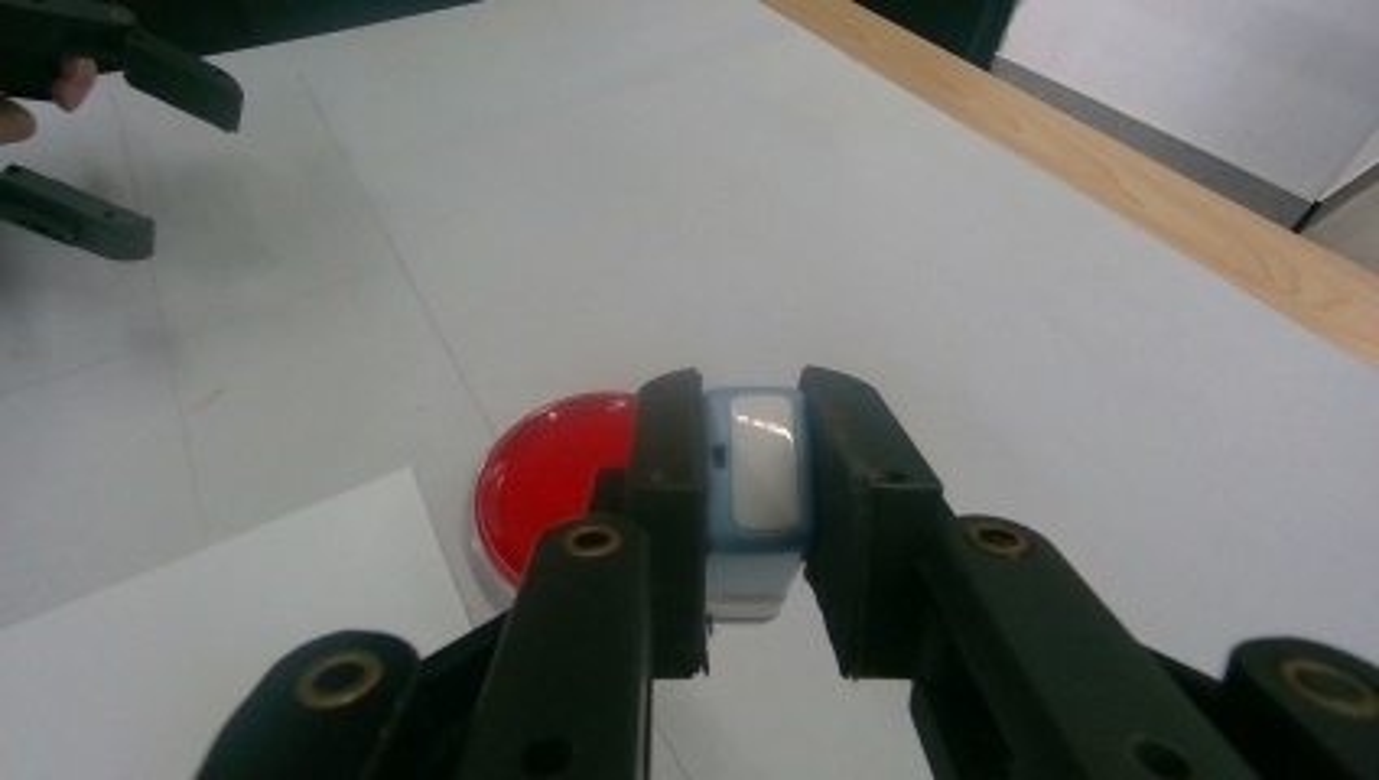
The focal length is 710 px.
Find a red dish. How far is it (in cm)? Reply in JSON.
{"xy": [554, 476], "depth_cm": 21.6}
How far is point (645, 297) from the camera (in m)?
0.29
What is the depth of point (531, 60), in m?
0.42
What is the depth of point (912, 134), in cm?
37.2
